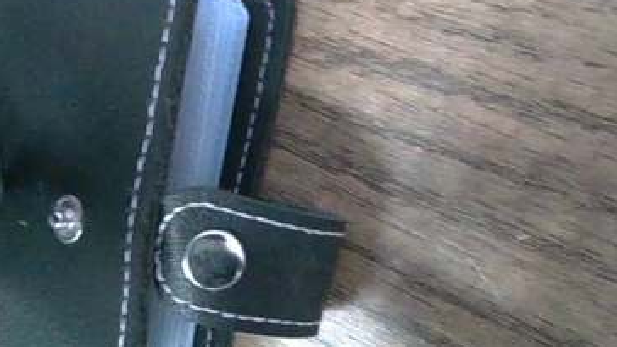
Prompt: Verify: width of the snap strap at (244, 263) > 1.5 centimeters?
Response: yes

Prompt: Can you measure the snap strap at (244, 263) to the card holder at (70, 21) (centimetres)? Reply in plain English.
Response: The snap strap at (244, 263) and the card holder at (70, 21) are 5.2 centimeters apart.

